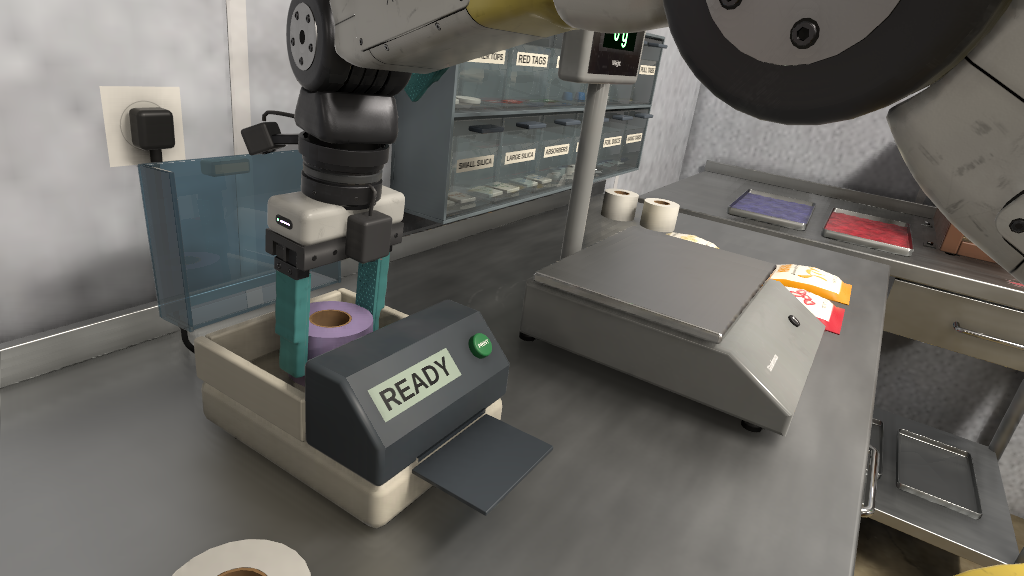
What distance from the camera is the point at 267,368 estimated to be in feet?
1.826

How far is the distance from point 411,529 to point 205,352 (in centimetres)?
22.9

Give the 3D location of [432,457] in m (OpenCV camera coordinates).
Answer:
(-0.063, 0.133, 0.472)

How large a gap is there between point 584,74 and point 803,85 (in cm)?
55.2

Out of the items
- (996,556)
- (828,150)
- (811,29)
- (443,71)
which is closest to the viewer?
(811,29)

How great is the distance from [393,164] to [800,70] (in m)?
0.818

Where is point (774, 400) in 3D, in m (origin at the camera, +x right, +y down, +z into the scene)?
(0.270, 0.116, 0.618)

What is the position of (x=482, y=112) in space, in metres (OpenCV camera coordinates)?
(-0.045, -0.269, 0.919)

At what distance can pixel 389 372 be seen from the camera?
1.476ft

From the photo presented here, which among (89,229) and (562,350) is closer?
(89,229)

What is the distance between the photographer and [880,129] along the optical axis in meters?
1.931

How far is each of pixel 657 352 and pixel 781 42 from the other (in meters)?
0.518

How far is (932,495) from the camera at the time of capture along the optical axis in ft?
5.367

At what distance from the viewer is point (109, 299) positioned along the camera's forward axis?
64.3cm

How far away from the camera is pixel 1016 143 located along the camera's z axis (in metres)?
0.160

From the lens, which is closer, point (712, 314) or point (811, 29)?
point (811, 29)

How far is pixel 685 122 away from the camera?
2173 mm

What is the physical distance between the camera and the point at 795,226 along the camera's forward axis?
5.008 feet

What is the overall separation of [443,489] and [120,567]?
220 millimetres

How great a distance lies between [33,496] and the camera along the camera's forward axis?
1.473 feet

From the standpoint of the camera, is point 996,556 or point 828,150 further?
point 828,150

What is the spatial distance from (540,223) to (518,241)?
6.04 inches

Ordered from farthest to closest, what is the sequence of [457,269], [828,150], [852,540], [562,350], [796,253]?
[828,150] → [796,253] → [457,269] → [562,350] → [852,540]
